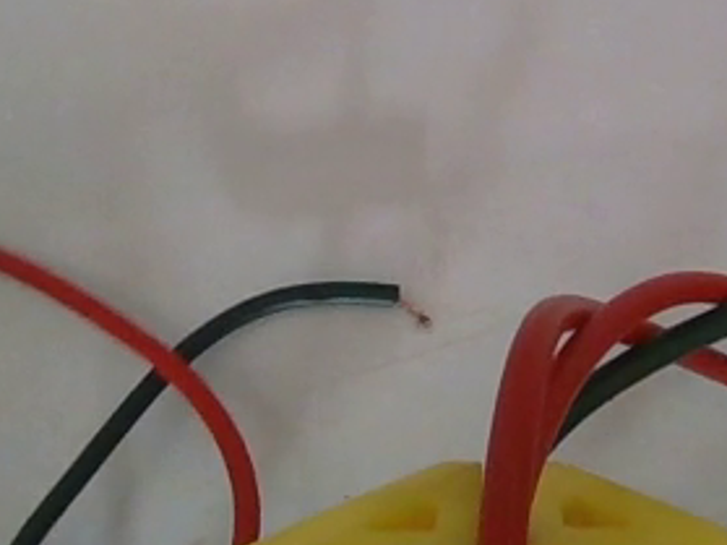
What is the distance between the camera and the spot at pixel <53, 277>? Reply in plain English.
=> About 157 mm.
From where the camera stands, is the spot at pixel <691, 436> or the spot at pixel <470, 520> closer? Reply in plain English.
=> The spot at pixel <470, 520> sits closer.
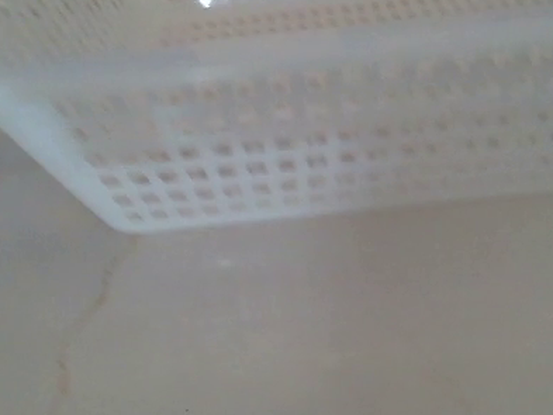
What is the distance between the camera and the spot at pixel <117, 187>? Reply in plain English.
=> About 197 mm.
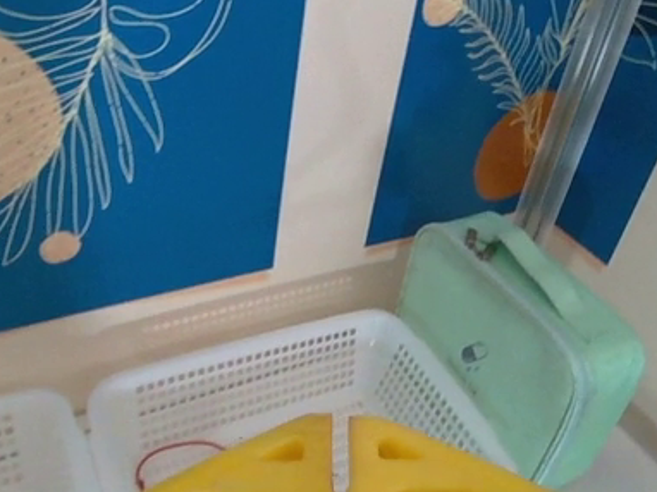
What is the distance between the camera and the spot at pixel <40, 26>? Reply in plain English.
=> About 501 mm.
